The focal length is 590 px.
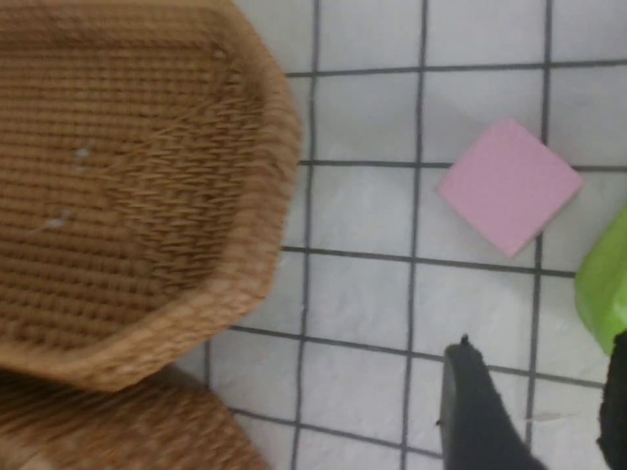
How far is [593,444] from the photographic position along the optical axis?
0.733 feet

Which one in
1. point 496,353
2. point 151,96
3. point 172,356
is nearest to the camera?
point 172,356

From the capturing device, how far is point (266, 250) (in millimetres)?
207

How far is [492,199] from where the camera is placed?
0.663 feet

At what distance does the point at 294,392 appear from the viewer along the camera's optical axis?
26.7cm

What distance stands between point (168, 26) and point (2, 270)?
12.6 centimetres

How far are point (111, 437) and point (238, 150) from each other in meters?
0.117

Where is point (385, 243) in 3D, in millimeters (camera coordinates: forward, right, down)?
(251, 30, 3)

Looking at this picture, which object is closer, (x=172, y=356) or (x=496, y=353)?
(x=172, y=356)

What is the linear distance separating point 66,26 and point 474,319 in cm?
22.7

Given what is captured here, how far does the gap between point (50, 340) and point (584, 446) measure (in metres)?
0.203

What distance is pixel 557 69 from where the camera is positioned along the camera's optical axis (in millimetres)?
226

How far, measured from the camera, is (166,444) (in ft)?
0.737

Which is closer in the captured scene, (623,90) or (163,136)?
(623,90)

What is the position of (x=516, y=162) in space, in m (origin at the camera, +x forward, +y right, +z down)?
(0.199, 0.068, -0.024)

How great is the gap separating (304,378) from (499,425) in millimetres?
185

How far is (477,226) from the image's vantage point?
0.670 ft

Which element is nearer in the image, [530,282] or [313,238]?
[530,282]

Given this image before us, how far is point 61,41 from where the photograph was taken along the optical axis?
28.8 centimetres

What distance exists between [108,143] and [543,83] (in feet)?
0.593

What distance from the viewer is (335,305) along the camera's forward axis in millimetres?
260

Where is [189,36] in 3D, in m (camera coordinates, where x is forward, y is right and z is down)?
(0.267, -0.055, -0.088)

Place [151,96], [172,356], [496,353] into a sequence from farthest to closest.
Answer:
[151,96]
[496,353]
[172,356]
